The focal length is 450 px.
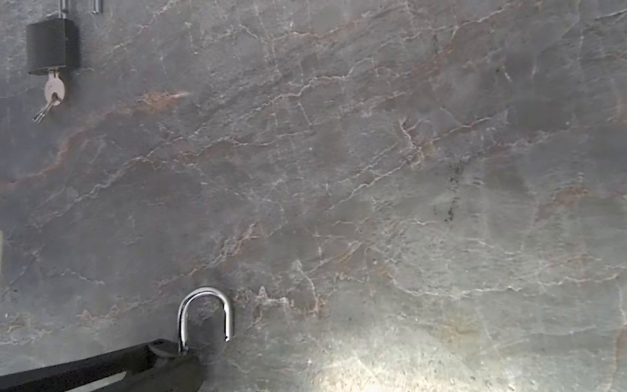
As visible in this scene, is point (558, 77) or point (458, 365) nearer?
point (558, 77)

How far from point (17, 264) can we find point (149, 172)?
122mm

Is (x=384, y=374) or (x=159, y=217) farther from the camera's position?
(x=159, y=217)

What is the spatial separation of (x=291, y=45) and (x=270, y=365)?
15.8cm

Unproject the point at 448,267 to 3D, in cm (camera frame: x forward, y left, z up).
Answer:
(20.3, -6.4, -3.1)

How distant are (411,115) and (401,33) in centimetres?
3.8

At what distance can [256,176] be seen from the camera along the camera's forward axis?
24.8 cm

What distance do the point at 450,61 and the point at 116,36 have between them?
8.06 inches

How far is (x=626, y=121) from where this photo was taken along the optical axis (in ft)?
0.545

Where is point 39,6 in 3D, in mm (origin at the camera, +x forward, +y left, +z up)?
(318, 174, 116)

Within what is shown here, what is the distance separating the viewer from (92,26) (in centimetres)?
29.8

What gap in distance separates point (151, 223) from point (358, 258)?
12.9 centimetres

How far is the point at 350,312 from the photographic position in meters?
0.225

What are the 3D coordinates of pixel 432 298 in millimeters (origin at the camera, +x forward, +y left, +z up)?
(206, -57, -45)

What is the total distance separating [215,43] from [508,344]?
0.690 feet

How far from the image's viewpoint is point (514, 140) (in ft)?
0.613

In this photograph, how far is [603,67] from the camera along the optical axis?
6.66 inches

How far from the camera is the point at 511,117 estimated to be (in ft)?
0.614

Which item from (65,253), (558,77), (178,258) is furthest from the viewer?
(65,253)

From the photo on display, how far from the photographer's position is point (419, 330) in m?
0.210

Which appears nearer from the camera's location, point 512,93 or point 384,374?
point 512,93

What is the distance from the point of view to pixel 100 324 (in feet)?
0.987

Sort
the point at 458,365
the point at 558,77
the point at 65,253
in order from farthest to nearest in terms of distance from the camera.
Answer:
the point at 65,253
the point at 458,365
the point at 558,77
